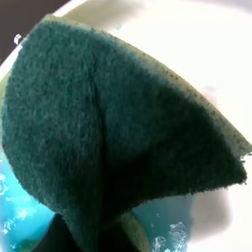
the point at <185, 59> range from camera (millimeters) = 104
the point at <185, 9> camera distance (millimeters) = 98
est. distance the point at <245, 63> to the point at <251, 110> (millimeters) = 24
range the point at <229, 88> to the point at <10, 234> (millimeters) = 119
